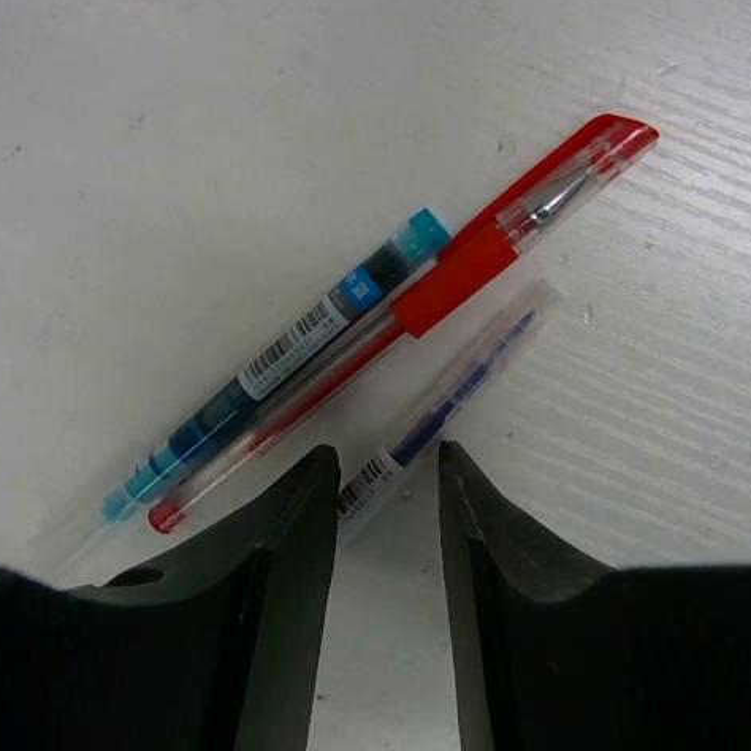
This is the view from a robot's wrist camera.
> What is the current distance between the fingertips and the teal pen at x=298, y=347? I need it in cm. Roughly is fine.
It's 3cm.
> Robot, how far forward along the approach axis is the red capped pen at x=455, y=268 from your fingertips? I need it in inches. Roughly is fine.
Still 1in.
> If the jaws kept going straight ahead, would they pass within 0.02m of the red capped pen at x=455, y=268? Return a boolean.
false
